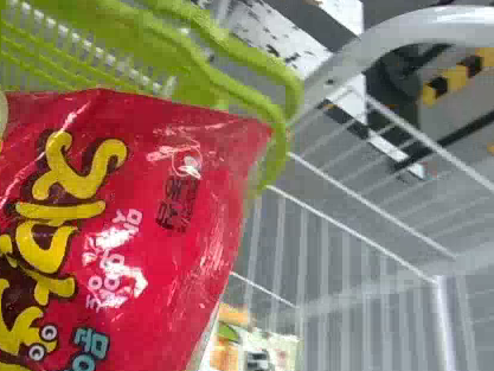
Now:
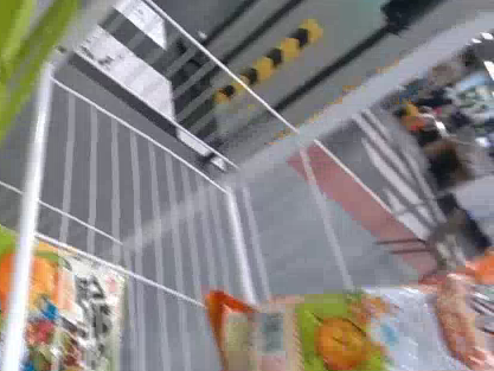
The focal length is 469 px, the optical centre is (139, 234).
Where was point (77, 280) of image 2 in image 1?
[247, 355]
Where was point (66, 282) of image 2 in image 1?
[236, 358]
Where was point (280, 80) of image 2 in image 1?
out of view
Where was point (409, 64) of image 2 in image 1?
out of view
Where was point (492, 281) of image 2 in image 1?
out of view
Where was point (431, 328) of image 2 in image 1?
out of view
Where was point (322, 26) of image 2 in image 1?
out of view
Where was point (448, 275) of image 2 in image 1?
out of view
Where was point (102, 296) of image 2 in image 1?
out of view
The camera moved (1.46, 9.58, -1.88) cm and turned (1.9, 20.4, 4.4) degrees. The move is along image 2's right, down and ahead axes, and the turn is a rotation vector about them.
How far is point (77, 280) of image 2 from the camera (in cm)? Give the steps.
Match in image 1: (247, 355)
Lens distortion: small
Corrected for the turn = (247, 355) rotated by (-1.9, -20.4, -4.4) degrees = (88, 367)
Parallax in y = 367 - 280 = 87 px
Pixels from centre = 367 - 234 = 133 px
Depth = (focal length · move down - pixels from centre · move ahead) / parallax = (469 · 9.58 - 133 · (-1.88)) / 87 = (4493.02 - (-250.04)) / 87 = 4743.06 / 87 = 54.5 cm
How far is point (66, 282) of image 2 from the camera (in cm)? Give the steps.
Match in image 1: (236, 358)
Lens distortion: small
Corrected for the turn = (236, 358) rotated by (-1.9, -20.4, -4.4) degrees = (77, 372)
Parallax in y = 372 - 282 = 90 px
Pixels from centre = 372 - 234 = 138 px
Depth = (focal length · move down - pixels from centre · move ahead) / parallax = (469 · 9.58 - 138 · (-1.88)) / 90 = (4493.02 - (-259.44)) / 90 = 4752.46 / 90 = 52.8 cm
